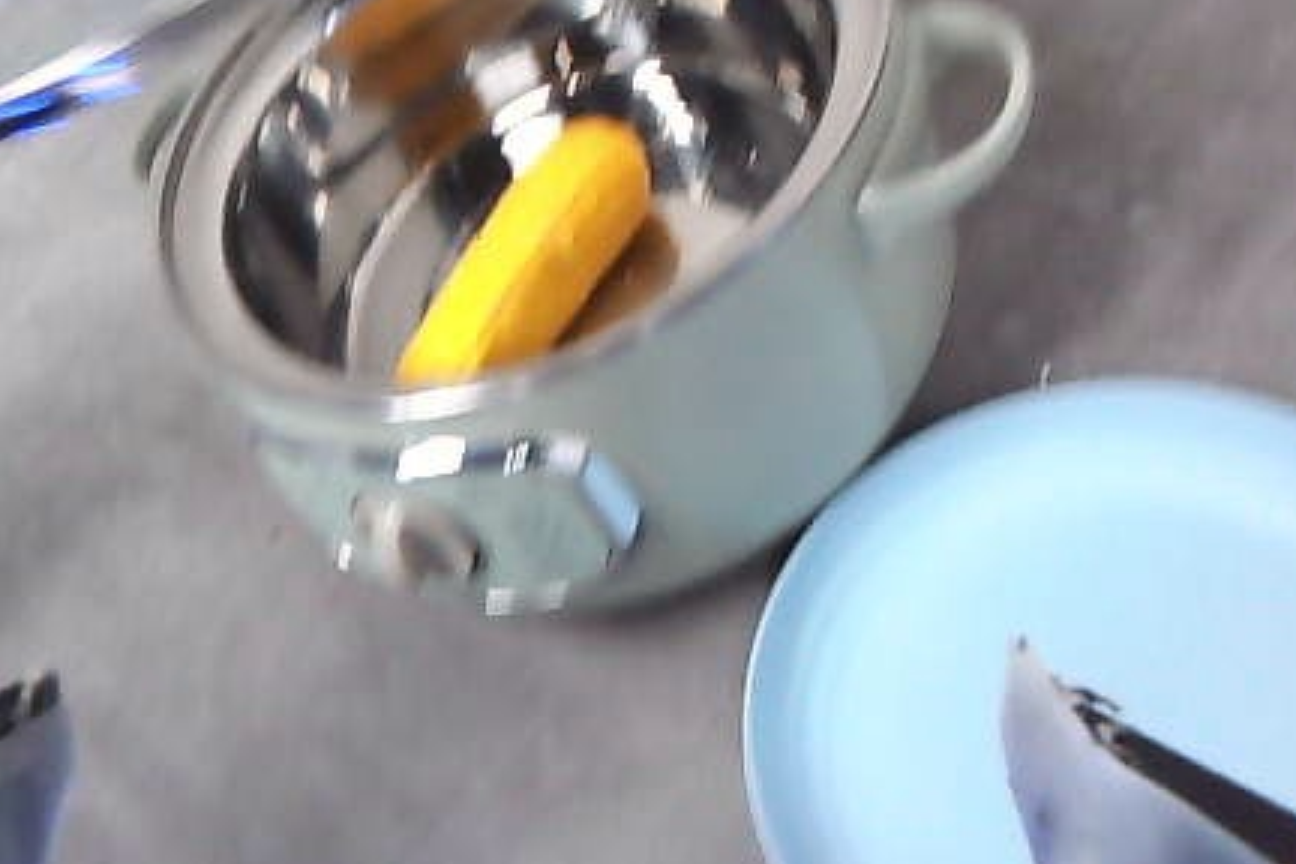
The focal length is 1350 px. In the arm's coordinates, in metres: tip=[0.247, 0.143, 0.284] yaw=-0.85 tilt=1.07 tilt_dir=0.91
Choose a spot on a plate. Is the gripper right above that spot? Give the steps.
Plate: pixel (1216, 559)
Going straight down, the gripper lands: below the image
Gap right in the image ≈ 0.120 m
Gap up in the image ≈ 0.157 m
Image right, in the arm's axes = (cos(yaw), sin(yaw)) = (cos(-0.85), sin(-0.85)) = (0.660, -0.751)
Image up, in the arm's axes = (-sin(yaw), cos(yaw)) = (0.751, 0.660)
Move = gap right × image right + gap up × image up = 0.120 × (0.660, -0.751) + 0.157 × (0.751, 0.660) = (0.197, 0.014) m
Goal = tip + move = (0.247, 0.143) + (0.197, 0.014) = (0.444, 0.157) m
Length of the move = √(0.197² + 0.014²) = 0.197 m
Lined up (within 0.02 m)? 0.197 ≥ 0.02, so no
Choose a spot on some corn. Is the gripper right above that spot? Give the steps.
Corn: pixel (520, 280)
Going straight down, the gripper lands: below the image
Gap right in the image ≈ -0.069 m
Gap up in the image ≈ 0.255 m
Image right, in the arm's axes = (cos(yaw), sin(yaw)) = (cos(-0.85), sin(-0.85)) = (0.660, -0.751)
Image up, in the arm's axes = (-sin(yaw), cos(yaw)) = (0.751, 0.660)
Move = gap right × image right + gap up × image up = -0.069 × (0.660, -0.751) + 0.255 × (0.751, 0.660) = (0.146, 0.220) m
Goal = tip + move = (0.247, 0.143) + (0.146, 0.220) = (0.393, 0.363) m
Length of the move = √(0.146² + 0.220²) = 0.264 m
Lined up (within 0.02 m)? 0.264 ≥ 0.02, so no
